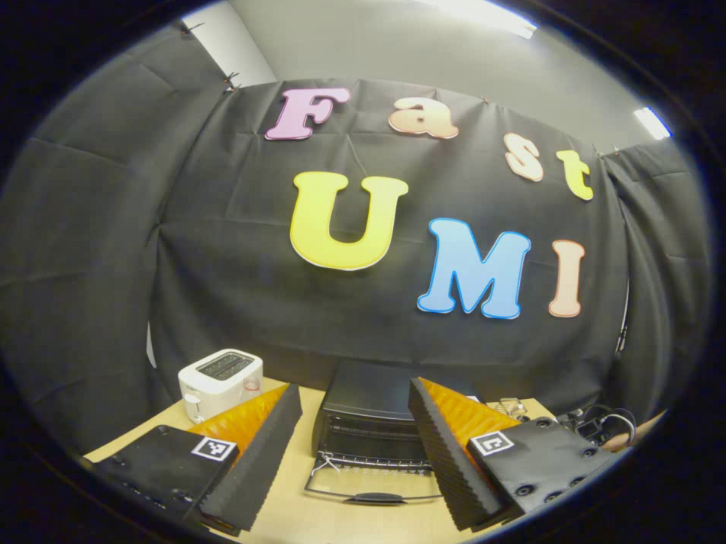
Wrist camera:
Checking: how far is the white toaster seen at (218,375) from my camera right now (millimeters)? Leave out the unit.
430
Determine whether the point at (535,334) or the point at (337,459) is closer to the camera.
point at (337,459)
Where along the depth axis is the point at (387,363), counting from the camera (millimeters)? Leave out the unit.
706
